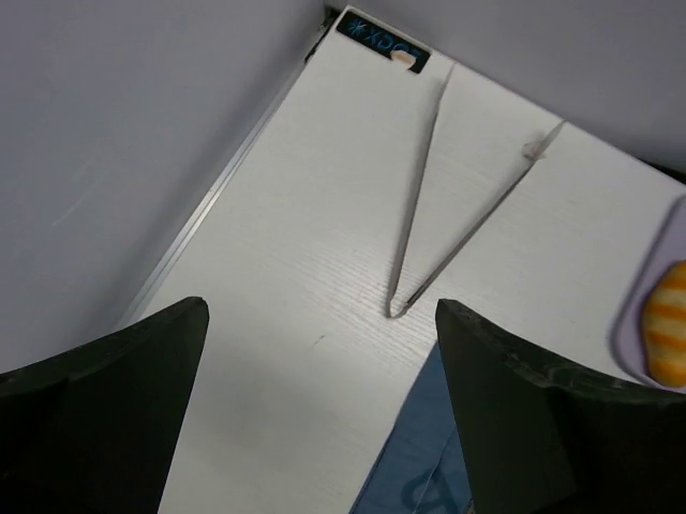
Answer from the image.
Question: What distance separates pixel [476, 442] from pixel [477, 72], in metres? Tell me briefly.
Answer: The actual distance between pixel [476, 442] and pixel [477, 72] is close to 0.472 m.

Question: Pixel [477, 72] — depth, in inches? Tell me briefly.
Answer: The z-distance from the camera to pixel [477, 72] is 18.9 in.

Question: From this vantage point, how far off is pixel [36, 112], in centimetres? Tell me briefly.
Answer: Relative to the camera, pixel [36, 112] sits at a depth of 24.5 cm.

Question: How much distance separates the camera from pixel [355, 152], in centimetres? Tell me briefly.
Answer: Along the camera's viewing axis, pixel [355, 152] is 45.6 cm out.

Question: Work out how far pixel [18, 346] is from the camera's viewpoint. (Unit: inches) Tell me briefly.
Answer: Looking through the camera, pixel [18, 346] is about 13.3 in away.

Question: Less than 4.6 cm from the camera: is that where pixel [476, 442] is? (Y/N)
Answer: N

